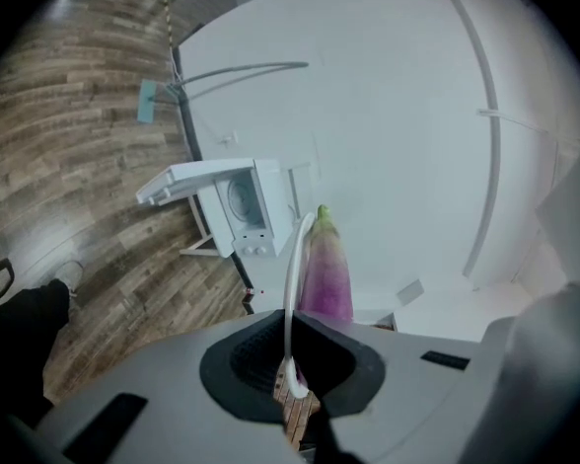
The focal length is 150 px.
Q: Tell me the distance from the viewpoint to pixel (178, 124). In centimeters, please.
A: 80.2
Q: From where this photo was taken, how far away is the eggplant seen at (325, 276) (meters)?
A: 0.115
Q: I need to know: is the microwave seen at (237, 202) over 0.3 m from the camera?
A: yes
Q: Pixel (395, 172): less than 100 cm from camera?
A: yes
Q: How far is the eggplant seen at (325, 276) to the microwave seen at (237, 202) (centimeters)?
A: 73.7
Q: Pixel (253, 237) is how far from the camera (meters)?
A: 0.717
